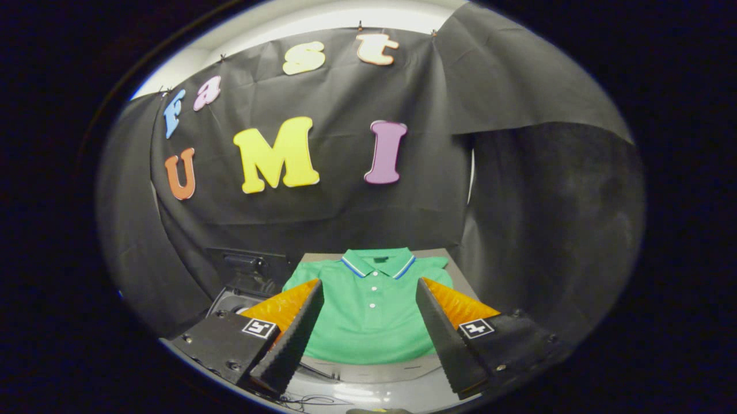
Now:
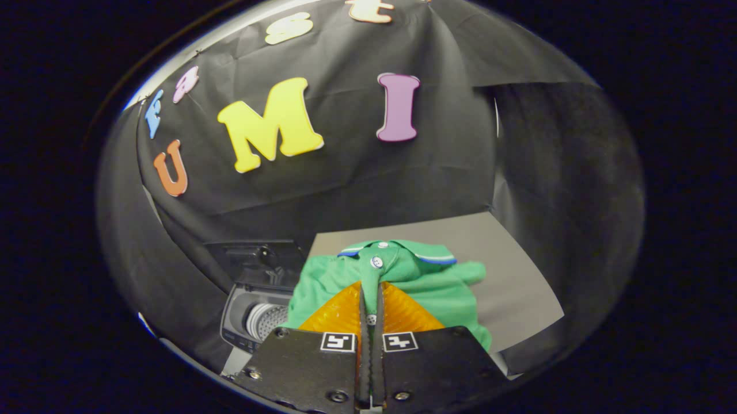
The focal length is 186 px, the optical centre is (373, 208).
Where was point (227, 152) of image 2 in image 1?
[237, 173]
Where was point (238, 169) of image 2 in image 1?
[244, 189]
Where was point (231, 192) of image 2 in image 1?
[234, 208]
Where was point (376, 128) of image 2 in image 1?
[364, 171]
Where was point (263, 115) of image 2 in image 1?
[273, 146]
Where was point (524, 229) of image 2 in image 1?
[491, 265]
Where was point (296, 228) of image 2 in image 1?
[287, 247]
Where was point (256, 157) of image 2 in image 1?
[261, 182]
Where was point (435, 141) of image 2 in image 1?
[415, 184]
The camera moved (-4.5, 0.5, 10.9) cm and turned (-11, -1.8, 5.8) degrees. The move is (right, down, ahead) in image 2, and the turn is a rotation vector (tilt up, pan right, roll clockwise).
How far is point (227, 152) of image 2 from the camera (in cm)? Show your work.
In image 1: (237, 173)
Lens distortion: too large to triangulate
Depth ≈ 49.8 cm
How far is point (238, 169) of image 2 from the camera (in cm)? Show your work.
In image 1: (244, 189)
Lens distortion: too large to triangulate
Depth ≈ 54.3 cm
